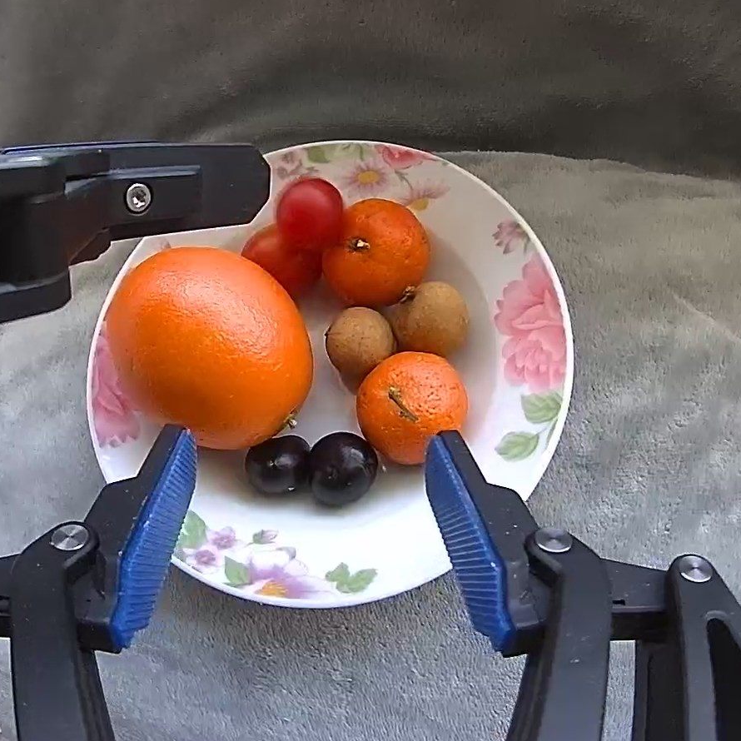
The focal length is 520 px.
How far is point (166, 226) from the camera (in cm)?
10.1
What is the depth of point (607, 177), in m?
0.210
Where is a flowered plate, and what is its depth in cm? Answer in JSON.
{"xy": [291, 551], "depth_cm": 15.5}
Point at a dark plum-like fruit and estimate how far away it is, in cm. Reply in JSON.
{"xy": [277, 468], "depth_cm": 16.9}
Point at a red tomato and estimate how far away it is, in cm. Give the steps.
Position in the image: (310, 212)
Endpoints: (306, 248), (312, 178)
Size in pixels = √((312 − 306)² + (248 − 178)²) = 70 px
True size ≈ 2.6 cm
Depth = focal length × true size / size in pixels = 520 × 2.6 / 70 = 19.3 cm
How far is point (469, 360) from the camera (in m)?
0.176
